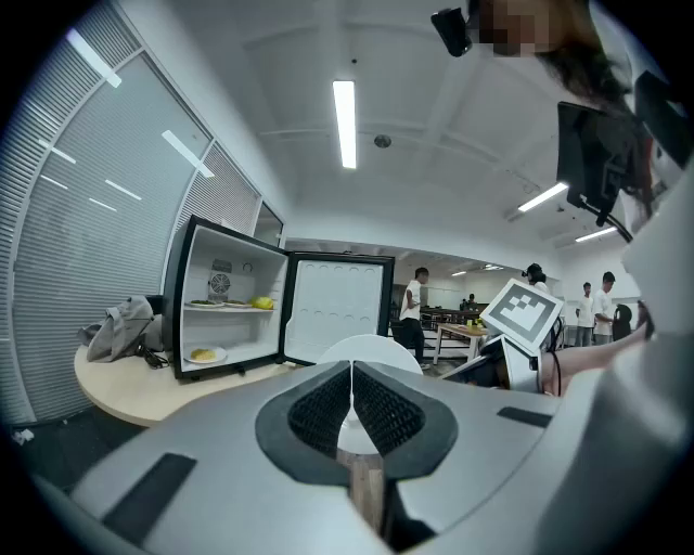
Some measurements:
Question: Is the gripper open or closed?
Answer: The gripper's jaws look closed or nearly closed, with their tips together.

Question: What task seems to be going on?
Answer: Someone seems to be putting plates into or taking them out of a small open fridge.

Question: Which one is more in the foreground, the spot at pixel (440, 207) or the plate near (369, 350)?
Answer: the plate near (369, 350)

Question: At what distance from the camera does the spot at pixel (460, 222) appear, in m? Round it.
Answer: 2.8 metres

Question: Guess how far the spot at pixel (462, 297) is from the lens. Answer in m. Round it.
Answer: 4.1 metres

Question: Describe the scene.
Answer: A small fridge with its door open stands on a light wooden table, with plates of food inside. Gripper jaws fill the foreground, and several people stand in a large white room with strip lights on the ceiling. A striped glass partition runs along the left side.

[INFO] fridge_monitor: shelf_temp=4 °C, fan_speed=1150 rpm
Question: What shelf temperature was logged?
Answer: 4 °C

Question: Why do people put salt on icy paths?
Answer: Salt lowers the freezing point of water, which helps the ice melt.

